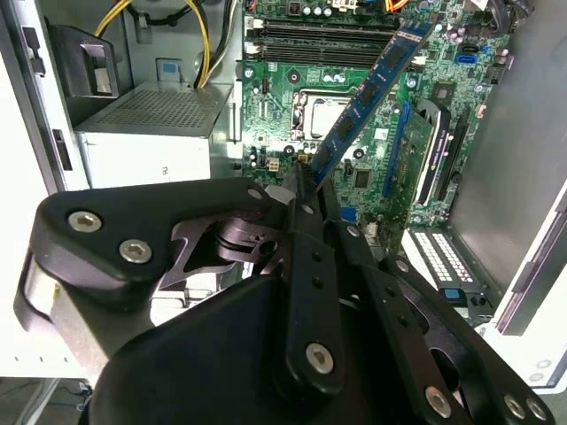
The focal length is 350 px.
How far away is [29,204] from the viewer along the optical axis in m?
0.216

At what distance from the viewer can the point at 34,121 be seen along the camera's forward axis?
196 mm

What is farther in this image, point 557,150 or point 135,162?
point 557,150

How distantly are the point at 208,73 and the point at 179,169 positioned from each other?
0.135m

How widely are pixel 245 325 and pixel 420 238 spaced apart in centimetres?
37.1

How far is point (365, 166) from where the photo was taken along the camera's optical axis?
38.3cm

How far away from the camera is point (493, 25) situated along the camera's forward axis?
0.303m

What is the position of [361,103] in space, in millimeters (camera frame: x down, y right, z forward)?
(-46, 34, 149)

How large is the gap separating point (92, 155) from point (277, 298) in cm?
19.1

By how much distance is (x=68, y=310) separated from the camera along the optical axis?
68 millimetres

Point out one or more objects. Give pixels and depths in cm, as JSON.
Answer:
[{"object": "green motherboard", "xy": [270, 98], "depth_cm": 34.4}]

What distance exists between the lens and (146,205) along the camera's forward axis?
0.279ft

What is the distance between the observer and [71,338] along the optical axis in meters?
0.070

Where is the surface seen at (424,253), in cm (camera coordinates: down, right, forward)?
(4.7, 15.4, 37.9)

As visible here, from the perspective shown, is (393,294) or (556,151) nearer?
(393,294)

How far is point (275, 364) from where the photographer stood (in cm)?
6.6

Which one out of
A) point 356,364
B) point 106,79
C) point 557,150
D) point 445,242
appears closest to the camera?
point 356,364

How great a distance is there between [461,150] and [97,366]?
39.3 centimetres
